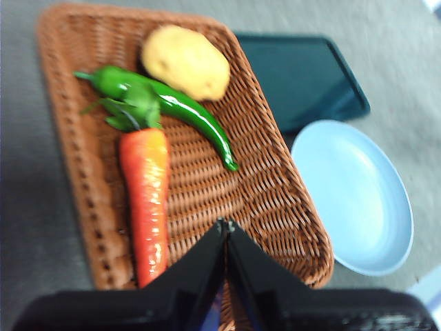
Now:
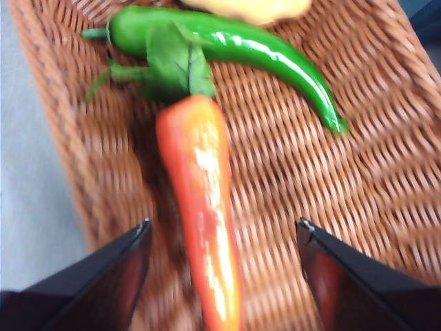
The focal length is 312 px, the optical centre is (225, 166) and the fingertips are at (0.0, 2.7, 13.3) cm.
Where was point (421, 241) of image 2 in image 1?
[274, 239]
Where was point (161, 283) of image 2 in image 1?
[111, 246]
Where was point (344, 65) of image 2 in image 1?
[238, 132]
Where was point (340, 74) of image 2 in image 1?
[235, 137]
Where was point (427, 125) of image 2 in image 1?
[279, 169]
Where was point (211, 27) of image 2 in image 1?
[166, 92]
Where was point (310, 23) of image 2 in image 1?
[220, 106]
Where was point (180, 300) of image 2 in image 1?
[121, 259]
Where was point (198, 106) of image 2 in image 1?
[153, 134]
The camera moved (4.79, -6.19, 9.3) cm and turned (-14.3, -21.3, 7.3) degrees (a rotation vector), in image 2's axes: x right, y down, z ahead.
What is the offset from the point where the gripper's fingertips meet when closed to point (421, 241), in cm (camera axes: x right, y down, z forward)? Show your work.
In image 1: (274, 239)
Lens distortion: small
With the camera's turn undone = (274, 239) rotated by (14.3, 21.3, -7.3) degrees = (409, 148)
Parallax in y = 148 − 241 = -93 px
Pixels from centre = 148 − 166 = -18 px
Depth = (focal length × move down − pixels from centre × move ahead) ÷ parallax = (312 × (-6.19) − (-18) × 9.3) ÷ (-93) = (-1931.28 − (-167.4)) ÷ (-93) = -1763.88 ÷ (-93) = 19.0 cm
Right of the camera = (x − centre x) × depth ÷ focal length = (421 − 225) × 19.0 ÷ 312 = 11.9 cm
Down from the camera = (y − centre y) × depth ÷ focal length = (241 − 166) × 19.0 ÷ 312 = 4.6 cm
From the fingertips = (right, down, depth) − fingertips = (11.9, 4.6, 19.0) − (0.0, 2.7, 13.3) = (11.9, 1.9, 5.7) cm
Would the fingertips close on that exact spot? no
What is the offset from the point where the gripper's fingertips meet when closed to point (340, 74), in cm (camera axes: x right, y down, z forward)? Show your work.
In image 1: (235, 137)
Lens distortion: small
With the camera's turn undone = (235, 137) rotated by (14.3, 21.3, -7.3) degrees = (353, 38)
Parallax in y = 38 − 74 = -36 px
Pixels from centre = 38 − 166 = -128 px
Depth = (focal length × move down − pixels from centre × move ahead) ÷ parallax = (312 × (-6.19) − (-128) × 9.3) ÷ (-36) = (-1931.28 − (-1190.4)) ÷ (-36) = -740.88 ÷ (-36) = 20.6 cm
Right of the camera = (x − centre x) × depth ÷ focal length = (340 − 225) × 20.6 ÷ 312 = 7.6 cm
Down from the camera = (y − centre y) × depth ÷ focal length = (74 − 166) × 20.6 ÷ 312 = -6.1 cm
From the fingertips = (right, down, depth) − fingertips = (7.6, -6.1, 20.6) − (0.0, 2.7, 13.3) = (7.6, -8.8, 7.3) cm
Would the fingertips close on that exact spot? no
